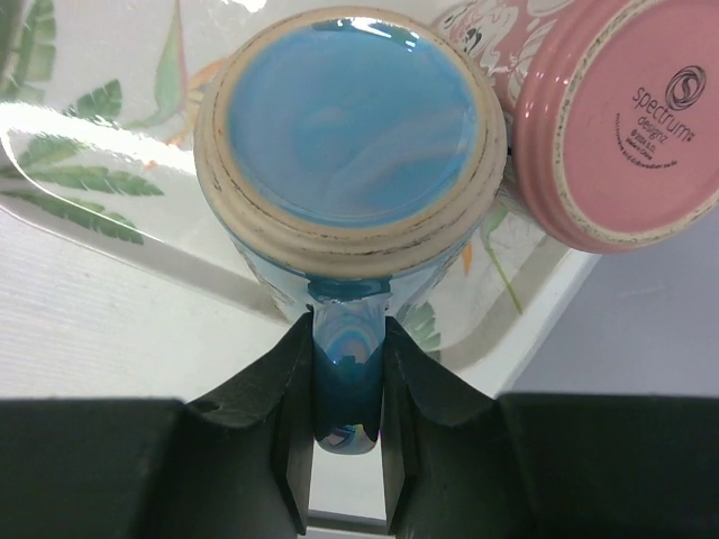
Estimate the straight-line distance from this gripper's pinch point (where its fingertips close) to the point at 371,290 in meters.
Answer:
0.036

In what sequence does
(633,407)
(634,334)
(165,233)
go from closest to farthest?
1. (633,407)
2. (165,233)
3. (634,334)

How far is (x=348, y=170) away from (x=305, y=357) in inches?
1.88

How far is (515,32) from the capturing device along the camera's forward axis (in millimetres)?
133

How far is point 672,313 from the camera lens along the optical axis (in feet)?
0.946

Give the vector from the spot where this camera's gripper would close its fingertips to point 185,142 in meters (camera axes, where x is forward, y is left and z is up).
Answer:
(0.063, 0.079, 0.079)

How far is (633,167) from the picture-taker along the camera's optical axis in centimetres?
12.9

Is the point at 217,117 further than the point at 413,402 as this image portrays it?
Yes

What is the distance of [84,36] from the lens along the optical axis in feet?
0.613

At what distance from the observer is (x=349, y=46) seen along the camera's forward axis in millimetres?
118

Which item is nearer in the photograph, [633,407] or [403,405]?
[633,407]

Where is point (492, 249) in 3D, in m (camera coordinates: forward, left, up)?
(0.270, -0.083, 0.011)

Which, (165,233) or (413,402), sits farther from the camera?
(165,233)

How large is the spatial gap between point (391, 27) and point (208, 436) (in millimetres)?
114

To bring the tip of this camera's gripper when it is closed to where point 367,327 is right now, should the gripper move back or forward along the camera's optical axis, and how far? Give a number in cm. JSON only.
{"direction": "back", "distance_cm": 3.4}

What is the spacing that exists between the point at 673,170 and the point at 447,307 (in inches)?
6.45

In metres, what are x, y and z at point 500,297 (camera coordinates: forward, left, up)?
(0.287, -0.093, -0.019)

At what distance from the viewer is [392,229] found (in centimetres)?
10.8

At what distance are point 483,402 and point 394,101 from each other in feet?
0.256

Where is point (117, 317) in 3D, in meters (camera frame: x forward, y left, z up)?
(0.247, 0.135, -0.028)

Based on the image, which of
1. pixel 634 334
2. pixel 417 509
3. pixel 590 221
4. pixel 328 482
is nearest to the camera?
pixel 417 509

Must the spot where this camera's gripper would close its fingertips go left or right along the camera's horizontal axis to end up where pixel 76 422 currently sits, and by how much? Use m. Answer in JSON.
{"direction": "left", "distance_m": 0.018}

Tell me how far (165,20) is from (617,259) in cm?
32.0

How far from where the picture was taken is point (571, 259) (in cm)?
28.8

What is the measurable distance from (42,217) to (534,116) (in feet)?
0.740

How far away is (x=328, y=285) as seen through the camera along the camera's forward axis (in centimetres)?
11.5

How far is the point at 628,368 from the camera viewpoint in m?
0.304
